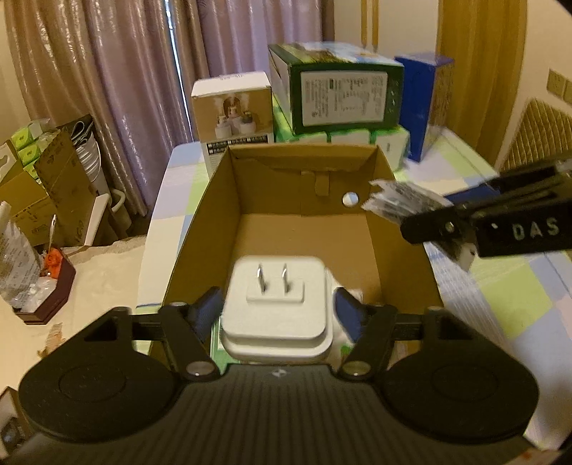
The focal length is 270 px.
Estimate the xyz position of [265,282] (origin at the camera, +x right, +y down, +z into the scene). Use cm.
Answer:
(-0.7, 2.9, 13.5)

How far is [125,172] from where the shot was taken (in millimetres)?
1374

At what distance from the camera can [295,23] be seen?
1104 mm

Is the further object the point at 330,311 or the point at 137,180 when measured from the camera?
the point at 137,180

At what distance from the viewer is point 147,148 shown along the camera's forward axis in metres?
1.379

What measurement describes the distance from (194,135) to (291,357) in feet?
4.882

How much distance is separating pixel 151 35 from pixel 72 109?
643mm

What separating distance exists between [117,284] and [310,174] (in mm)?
647

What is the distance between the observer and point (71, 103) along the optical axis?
1063mm

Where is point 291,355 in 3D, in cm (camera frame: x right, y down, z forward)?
(0.6, 6.1, 11.5)

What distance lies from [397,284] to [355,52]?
1.378 feet

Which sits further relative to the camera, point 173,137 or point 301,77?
point 173,137

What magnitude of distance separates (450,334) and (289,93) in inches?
15.92

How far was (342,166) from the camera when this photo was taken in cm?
35.8

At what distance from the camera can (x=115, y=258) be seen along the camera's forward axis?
2.435 feet

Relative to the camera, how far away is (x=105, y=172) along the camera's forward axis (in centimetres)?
131.1

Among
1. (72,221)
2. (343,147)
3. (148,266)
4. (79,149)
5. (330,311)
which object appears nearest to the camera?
(330,311)

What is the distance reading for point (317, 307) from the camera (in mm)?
125

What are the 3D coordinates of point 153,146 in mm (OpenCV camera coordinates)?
(-733, -466, 1388)

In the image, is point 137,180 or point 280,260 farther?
point 137,180

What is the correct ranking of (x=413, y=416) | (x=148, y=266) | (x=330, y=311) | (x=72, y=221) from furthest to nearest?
(x=72, y=221) → (x=148, y=266) → (x=330, y=311) → (x=413, y=416)

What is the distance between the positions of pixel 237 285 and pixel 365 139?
1.327 ft

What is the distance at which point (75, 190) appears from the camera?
0.896 m
